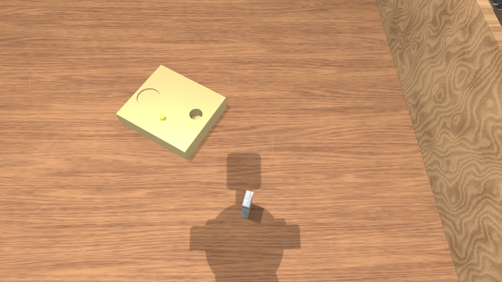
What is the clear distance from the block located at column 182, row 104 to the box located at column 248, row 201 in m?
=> 0.124 meters
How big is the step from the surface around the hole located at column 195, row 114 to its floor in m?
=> 0.022 meters
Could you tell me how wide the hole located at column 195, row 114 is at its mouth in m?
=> 0.023 meters
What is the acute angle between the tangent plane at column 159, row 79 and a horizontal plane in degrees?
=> 0°
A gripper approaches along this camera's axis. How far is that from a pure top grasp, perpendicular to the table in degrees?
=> 29°
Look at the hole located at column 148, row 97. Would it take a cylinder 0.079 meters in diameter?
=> No
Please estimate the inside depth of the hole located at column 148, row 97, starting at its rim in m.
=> 0.004 meters
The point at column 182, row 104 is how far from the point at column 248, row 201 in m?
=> 0.220 meters
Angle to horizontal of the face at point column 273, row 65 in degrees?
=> 0°
